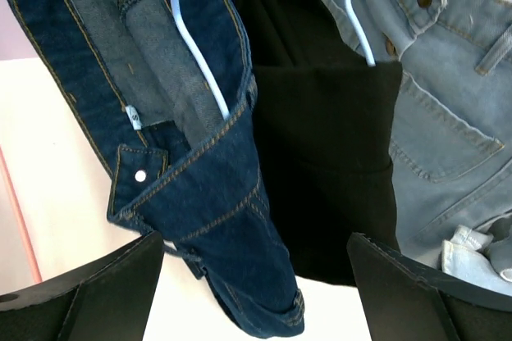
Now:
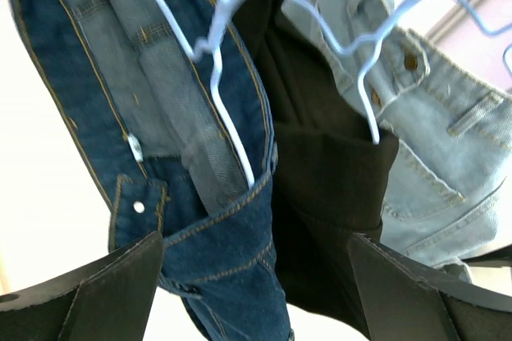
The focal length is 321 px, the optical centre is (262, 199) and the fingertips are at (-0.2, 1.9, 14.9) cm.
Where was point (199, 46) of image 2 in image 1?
out of view
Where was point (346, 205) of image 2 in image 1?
[348, 145]
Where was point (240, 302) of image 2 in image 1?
[237, 258]
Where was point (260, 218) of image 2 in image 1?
[240, 154]
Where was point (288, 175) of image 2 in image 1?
[286, 123]
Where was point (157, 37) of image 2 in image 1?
out of view
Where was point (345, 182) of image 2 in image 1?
[343, 118]
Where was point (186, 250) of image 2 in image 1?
[170, 199]
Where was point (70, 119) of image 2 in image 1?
[69, 93]
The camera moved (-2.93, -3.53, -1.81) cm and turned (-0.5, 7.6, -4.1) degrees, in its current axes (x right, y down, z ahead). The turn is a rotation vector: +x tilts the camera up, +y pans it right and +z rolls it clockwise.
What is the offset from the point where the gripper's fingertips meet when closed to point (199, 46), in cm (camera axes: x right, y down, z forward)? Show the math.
In image 1: out of view, so can't triangulate
Estimated depth ≈ 14.4 cm
Right of the camera = (x - centre x) * depth / focal length = (199 - 262) * 14.4 / 321 = -2.8 cm
Down from the camera = (y - centre y) * depth / focal length = (46 - 199) * 14.4 / 321 = -6.9 cm
From the fingertips = (right, down, depth) - fingertips = (-2.8, -6.9, 14.4) - (-0.2, 1.9, 14.9) = (-2.6, -8.8, -0.5) cm
Between the fingers? no
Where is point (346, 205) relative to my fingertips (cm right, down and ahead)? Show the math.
In image 1: (348, 145)
Lens distortion: small
Corrected for the turn = (348, 145) rotated by (0.5, -7.6, 4.1) degrees = (307, 148)
Shift in y = 148 - 205 = -57 px
Pixels from centre = 148 - 199 = -51 px
Depth = (focal length * move down - pixels from centre * move ahead) / shift = (321 * (-3.53) - (-51) * (-1.81)) / (-57) = (-1133.13 - 92.31) / (-57) = -1225.44 / (-57) = 21.5 cm
Right of the camera = (x - centre x) * depth / focal length = (346 - 262) * 21.5 / 321 = 5.6 cm
Down from the camera = (y - centre y) * depth / focal length = (205 - 199) * 21.5 / 321 = 0.4 cm
From the fingertips = (right, down, depth) - fingertips = (5.6, 0.4, 21.5) - (-0.2, 1.9, 14.9) = (5.8, -1.5, 6.6) cm
Between the fingers? no
